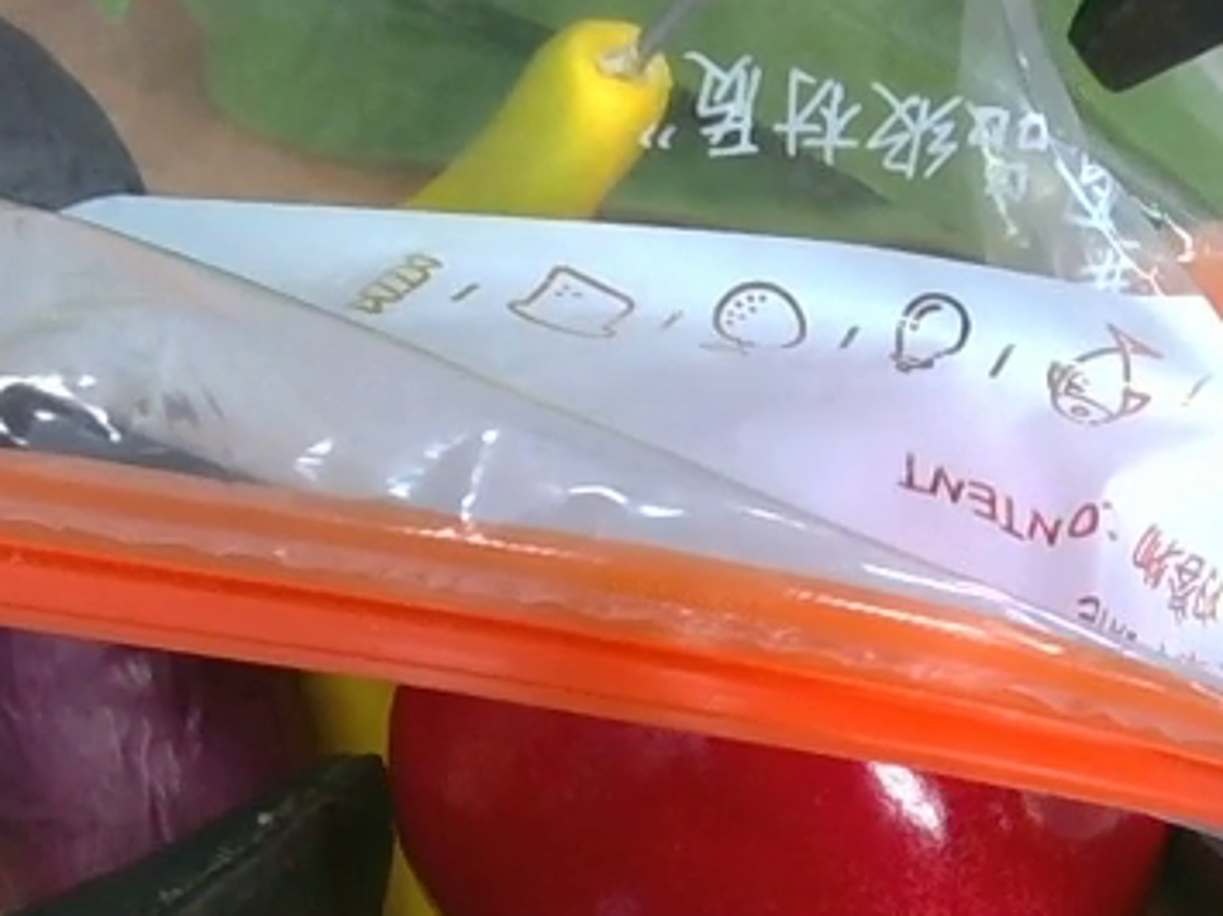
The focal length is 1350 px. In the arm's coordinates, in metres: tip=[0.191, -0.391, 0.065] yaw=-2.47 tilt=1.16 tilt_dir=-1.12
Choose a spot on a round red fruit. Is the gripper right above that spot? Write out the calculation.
Round red fruit: at (776, 900)
Spot straight below the gripper: (755, 802)
Error right in the image ≈ -0.016 m
Error up in the image ≈ -0.013 m
Image right, in the arm's axes = (cos(yaw), sin(yaw)) = (cos(-2.47), sin(-2.47)) = (-0.783, -0.622)
Image up, in the arm's axes = (-sin(yaw), cos(yaw)) = (0.622, -0.783)
Move = error right * image right + error up * image up = -0.016 * (-0.783, -0.622) + (-0.013) * (0.622, -0.783) = (0.004, 0.020) m
Goal = tip + move = (0.191, -0.391) + (0.004, 0.020) = (0.195, -0.371) m
Length of the move = sqrt(0.004^2 + 0.020^2) = 0.02040 m
Lined up (within 0.02 m)? 0.02040 >= 0.02, so no
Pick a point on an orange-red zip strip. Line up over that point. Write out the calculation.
Orange-red zip strip: at (501, 618)
Spot straight below the gripper: (755, 802)
Error right in the image ≈ -0.044 m
Error up in the image ≈ 0.004 m
Image right, in the arm's axes = (cos(yaw), sin(yaw)) = (cos(-2.47), sin(-2.47)) = (-0.783, -0.622)
Image up, in the arm's axes = (-sin(yaw), cos(yaw)) = (0.622, -0.783)
Move = error right * image right + error up * image up = -0.044 * (-0.783, -0.622) + 0.004 * (0.622, -0.783) = (0.037, 0.024) m
Goal = tip + move = (0.191, -0.391) + (0.037, 0.024) = (0.228, -0.367) m
Length of the move = sqrt(0.037^2 + 0.024^2) = 0.044 m
Lined up before the move (within 0.02 m)? 0.044 >= 0.02, so no
